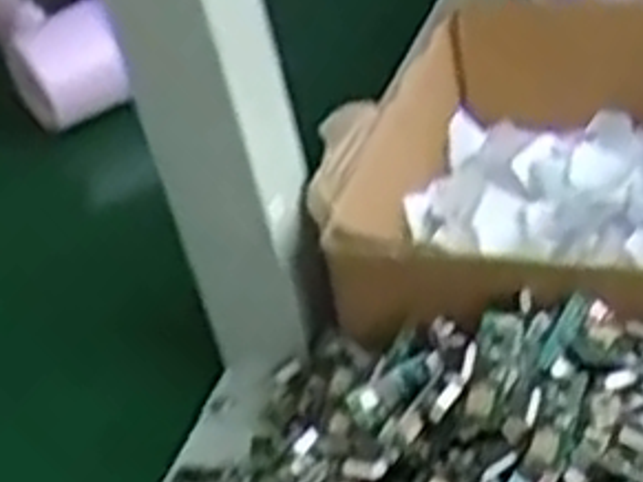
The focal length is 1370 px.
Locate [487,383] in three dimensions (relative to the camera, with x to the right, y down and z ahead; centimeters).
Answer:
(5.6, 4.8, 46.1)

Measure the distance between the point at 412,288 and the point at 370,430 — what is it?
6.4 cm

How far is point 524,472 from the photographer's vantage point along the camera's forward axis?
0.441 m

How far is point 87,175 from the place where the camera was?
77.2cm

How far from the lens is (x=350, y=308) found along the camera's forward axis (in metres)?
0.535

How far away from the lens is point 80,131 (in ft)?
2.516

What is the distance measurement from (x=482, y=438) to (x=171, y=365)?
0.362 m

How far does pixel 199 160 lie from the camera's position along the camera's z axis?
0.520 metres

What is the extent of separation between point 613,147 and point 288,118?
0.157 metres

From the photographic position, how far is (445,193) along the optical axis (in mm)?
625

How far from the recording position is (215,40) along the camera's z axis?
489mm

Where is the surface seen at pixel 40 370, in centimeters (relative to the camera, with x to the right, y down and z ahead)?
(-15.7, 7.5, 81.8)

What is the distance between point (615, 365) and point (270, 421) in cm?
15.5

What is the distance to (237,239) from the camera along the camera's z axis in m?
0.542

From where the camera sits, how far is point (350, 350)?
54.0cm

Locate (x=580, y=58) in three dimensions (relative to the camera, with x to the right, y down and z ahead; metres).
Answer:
(0.127, -0.090, 0.672)
